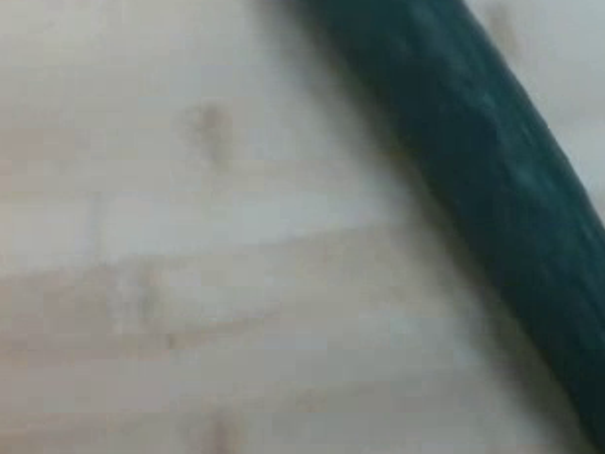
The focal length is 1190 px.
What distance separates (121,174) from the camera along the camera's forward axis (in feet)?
1.212

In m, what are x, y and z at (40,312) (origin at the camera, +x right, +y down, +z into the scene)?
(-0.076, 0.025, 0.357)

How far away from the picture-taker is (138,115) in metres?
0.375

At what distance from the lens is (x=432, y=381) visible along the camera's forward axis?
339 mm

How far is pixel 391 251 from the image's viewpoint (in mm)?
353

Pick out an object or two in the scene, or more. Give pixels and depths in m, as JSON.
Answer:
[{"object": "cucumber", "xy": [558, 267], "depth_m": 0.319}, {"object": "bare board", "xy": [87, 366], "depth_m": 0.350}]

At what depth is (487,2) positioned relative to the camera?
377 millimetres

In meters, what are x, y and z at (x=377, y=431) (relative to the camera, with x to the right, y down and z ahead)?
(0.021, 0.058, 0.336)

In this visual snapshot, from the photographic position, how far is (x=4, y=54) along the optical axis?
15.21 inches

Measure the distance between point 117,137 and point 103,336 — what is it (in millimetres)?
63

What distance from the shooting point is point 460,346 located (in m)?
0.342

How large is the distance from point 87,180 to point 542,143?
138 mm

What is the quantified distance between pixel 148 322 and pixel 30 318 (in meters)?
0.034

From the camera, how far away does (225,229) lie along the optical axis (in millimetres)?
360

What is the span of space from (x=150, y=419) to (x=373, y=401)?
6.3 cm
